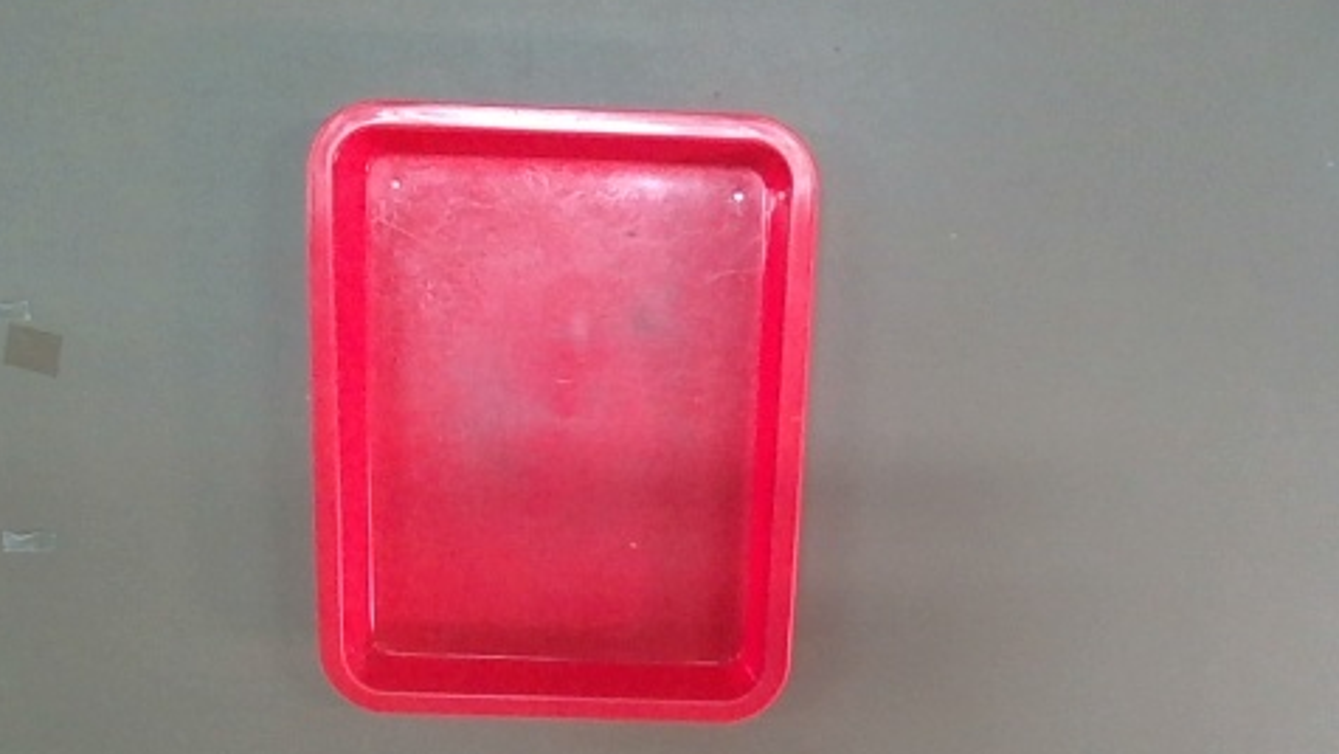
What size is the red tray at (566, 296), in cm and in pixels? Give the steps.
Actual size ~ 33.1 cm
Edge pixels: (545, 716), (566, 112)
Size in pixels = sqrt((566 - 545)**2 + (716 - 112)**2) = 604 px
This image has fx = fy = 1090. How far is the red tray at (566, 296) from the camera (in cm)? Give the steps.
Depth = focal length * actual size / size in pixels = 1090 * 33.1 / 604 = 59.7 cm
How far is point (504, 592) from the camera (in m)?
0.63
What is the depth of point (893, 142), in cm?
58.8
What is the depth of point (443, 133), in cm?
56.2
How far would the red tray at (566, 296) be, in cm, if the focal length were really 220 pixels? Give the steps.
Depth = focal length * actual size / size in pixels = 220 * 33.1 / 604 = 12.1 cm
